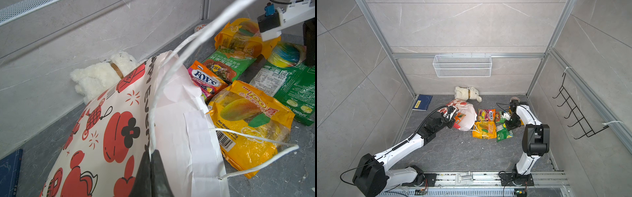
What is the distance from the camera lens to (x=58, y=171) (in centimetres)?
18.8

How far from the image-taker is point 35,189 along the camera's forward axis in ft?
1.006

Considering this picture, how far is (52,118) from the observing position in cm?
43.2

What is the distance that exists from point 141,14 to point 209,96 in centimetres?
39.4

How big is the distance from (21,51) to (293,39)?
0.879 meters

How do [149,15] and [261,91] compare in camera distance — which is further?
[149,15]

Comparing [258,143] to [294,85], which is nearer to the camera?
[258,143]

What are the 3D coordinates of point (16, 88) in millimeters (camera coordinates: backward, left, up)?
(-335, 418, 29)

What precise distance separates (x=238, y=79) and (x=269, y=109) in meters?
0.138

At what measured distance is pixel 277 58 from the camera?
0.351m

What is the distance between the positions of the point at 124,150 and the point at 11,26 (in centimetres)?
41.9

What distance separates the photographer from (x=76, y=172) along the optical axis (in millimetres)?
157

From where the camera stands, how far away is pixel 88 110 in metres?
0.218

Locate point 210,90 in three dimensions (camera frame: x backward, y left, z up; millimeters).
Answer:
(-352, -151, 21)

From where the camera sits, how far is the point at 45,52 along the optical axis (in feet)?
1.100

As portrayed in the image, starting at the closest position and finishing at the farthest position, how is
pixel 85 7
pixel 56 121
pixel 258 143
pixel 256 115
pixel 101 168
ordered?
pixel 101 168 < pixel 258 143 < pixel 256 115 < pixel 85 7 < pixel 56 121

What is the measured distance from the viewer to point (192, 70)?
41.8cm

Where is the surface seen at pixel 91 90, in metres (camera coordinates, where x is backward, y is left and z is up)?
(-0.337, 0.189, 0.021)

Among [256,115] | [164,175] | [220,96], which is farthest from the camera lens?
[220,96]

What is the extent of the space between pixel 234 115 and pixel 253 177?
11.3cm

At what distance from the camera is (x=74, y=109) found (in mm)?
444

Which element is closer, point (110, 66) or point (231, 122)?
point (231, 122)

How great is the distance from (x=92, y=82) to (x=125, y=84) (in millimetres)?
215
